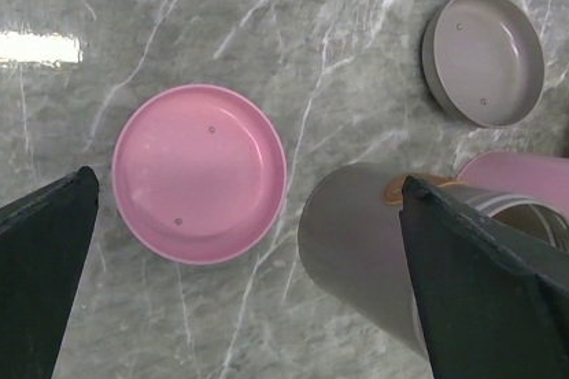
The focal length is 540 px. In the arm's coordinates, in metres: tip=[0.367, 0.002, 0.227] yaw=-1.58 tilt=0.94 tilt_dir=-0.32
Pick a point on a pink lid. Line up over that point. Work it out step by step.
Pink lid: at (198, 164)
Where the gripper would land: (135, 147)
Error right in the picture ≈ 0.041 m
Error up in the picture ≈ -0.012 m
Picture right, in the arm's axes = (cos(yaw), sin(yaw)) = (cos(-1.58), sin(-1.58)) = (-0.009, -1.000)
Picture up, in the arm's axes = (-sin(yaw), cos(yaw)) = (1.000, -0.009)
Move = error right × picture right + error up × picture up = 0.041 × (-0.009, -1.000) + (-0.012) × (1.000, -0.009) = (-0.012, -0.041) m
Target = tip + move = (0.367, 0.002) + (-0.012, -0.041) = (0.355, -0.039) m
Distance to move = √((-0.012)² + (-0.041)²) = 0.043 m
Lined up already (within 0.02 m)? 0.043 ≥ 0.02, so no
